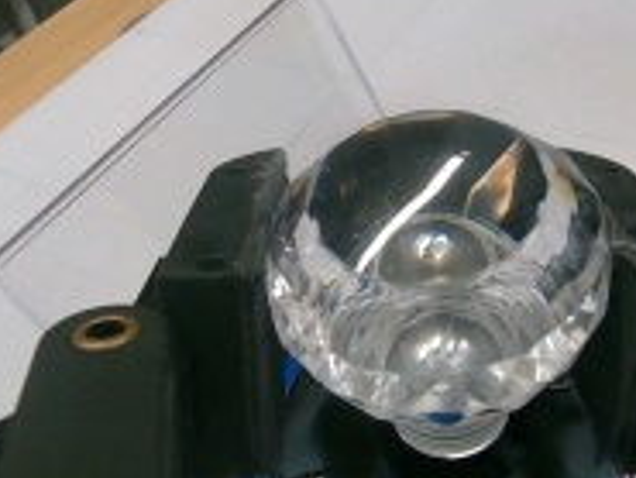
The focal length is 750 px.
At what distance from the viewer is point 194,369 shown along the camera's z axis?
0.084 meters

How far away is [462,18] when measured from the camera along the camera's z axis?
1.265 feet

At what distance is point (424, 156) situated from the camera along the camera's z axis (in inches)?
3.86

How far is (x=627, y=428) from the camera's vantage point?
87 mm

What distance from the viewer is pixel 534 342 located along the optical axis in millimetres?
83

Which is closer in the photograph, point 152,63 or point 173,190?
point 173,190

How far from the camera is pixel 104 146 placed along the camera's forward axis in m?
0.363

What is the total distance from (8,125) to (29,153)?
3.0 centimetres

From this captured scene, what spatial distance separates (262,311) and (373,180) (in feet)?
0.077

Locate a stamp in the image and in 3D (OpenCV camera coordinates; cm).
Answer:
[438, 290], at (1.4, 0.6, 8.7)

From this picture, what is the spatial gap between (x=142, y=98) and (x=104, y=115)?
0.021 metres

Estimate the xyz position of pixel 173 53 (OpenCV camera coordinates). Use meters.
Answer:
(-0.077, -0.100, 0.411)

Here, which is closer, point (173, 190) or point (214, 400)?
point (214, 400)

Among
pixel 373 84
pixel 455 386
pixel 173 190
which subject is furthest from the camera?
pixel 373 84

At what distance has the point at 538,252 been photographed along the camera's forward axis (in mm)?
88

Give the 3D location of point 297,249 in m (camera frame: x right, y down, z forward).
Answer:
(-0.002, 0.001, 0.093)

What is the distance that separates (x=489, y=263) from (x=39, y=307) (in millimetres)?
138

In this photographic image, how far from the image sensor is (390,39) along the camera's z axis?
0.384 meters
